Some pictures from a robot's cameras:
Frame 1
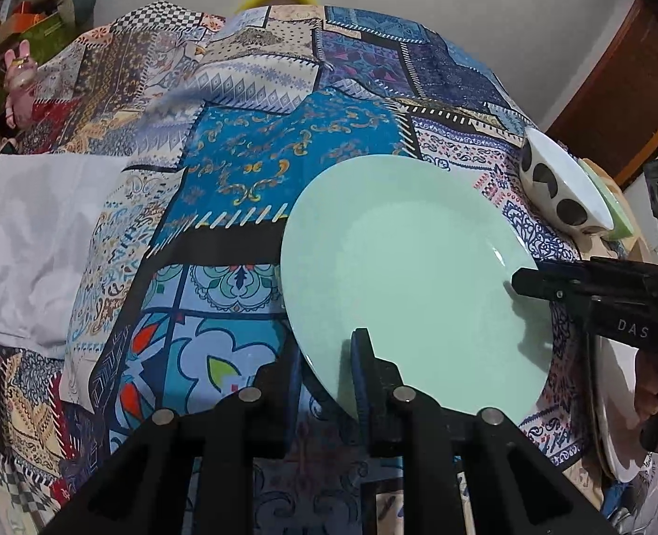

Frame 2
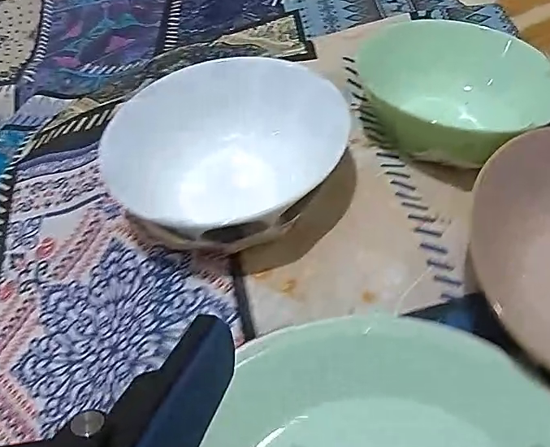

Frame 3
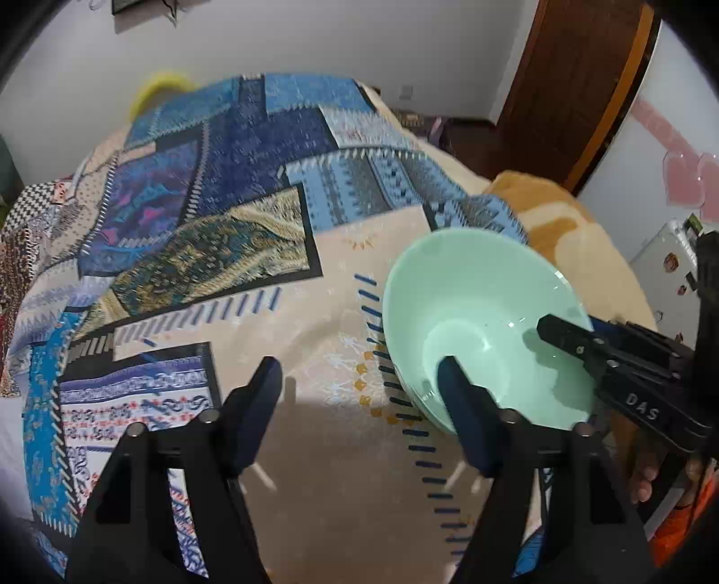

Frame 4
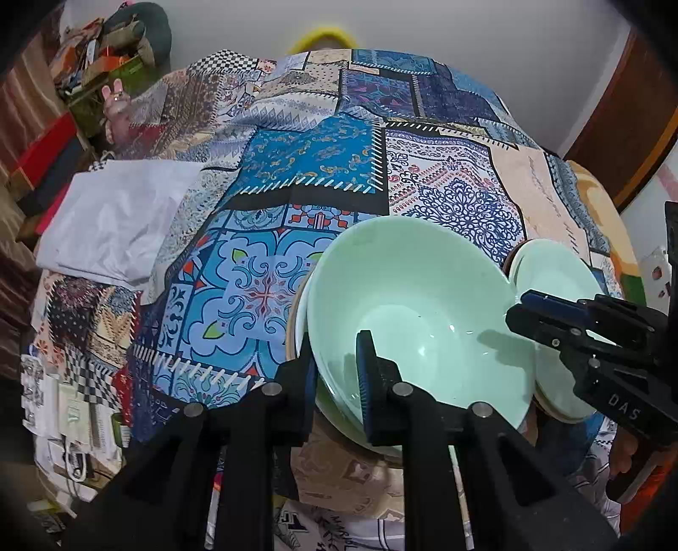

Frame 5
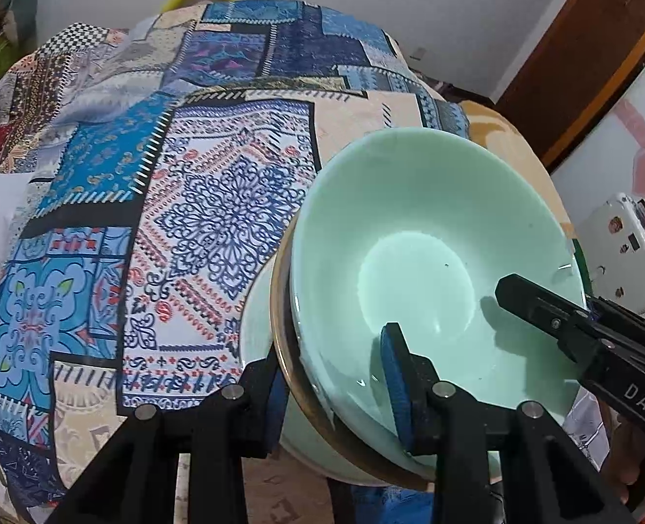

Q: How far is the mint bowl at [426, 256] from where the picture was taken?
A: around 15.3 centimeters
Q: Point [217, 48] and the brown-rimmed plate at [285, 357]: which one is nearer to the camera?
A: the brown-rimmed plate at [285, 357]
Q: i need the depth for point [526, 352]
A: around 12.9 centimeters
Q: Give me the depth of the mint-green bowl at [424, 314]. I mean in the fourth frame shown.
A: around 15.5 centimeters
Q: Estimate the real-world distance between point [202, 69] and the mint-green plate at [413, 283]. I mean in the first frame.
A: around 37.5 centimeters
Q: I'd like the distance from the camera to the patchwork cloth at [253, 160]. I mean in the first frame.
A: around 19.8 centimeters
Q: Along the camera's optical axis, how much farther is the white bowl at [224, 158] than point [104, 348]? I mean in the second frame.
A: around 6.6 centimeters
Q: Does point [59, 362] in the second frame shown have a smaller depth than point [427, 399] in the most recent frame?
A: nope
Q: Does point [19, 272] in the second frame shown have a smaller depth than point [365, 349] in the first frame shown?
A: nope
